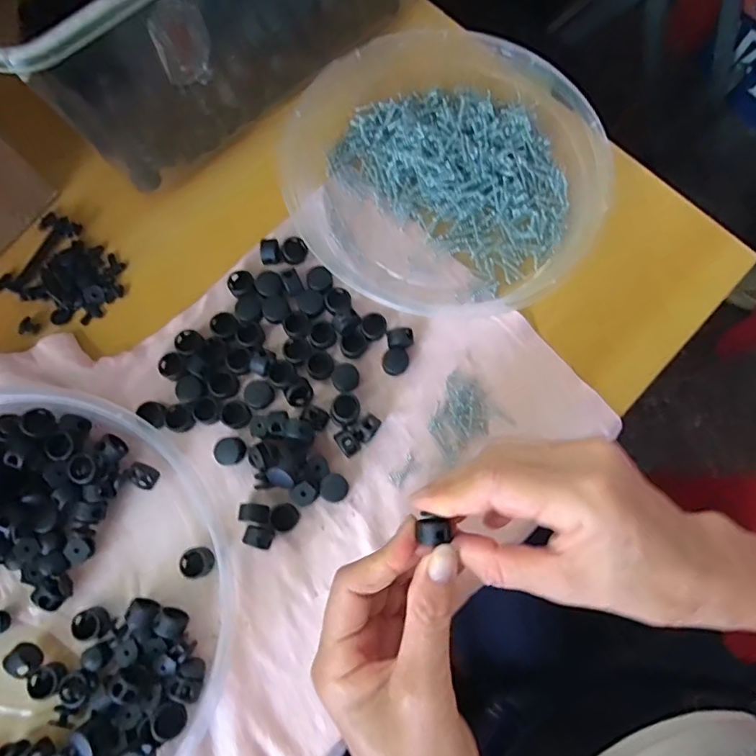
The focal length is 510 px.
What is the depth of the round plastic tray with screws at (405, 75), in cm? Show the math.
Endpoints: (279, 172), (614, 172)
Physical size ≈ 22.3 cm
Size in pixels = 614 − 279 = 335 px
Depth = focal length × physical size / size in pixels = 510 × 22.3 / 335 = 33.9 cm
